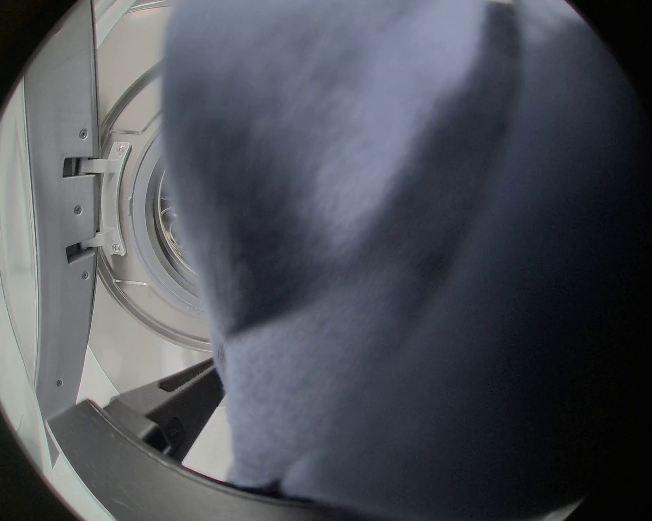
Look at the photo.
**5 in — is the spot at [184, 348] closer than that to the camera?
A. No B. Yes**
A

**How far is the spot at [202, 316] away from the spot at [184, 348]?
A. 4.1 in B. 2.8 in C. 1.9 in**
B

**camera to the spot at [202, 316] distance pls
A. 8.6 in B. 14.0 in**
A

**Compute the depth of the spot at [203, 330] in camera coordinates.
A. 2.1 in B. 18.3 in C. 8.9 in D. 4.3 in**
C

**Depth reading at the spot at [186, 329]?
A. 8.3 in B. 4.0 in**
A

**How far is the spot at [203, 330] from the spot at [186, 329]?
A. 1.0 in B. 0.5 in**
A

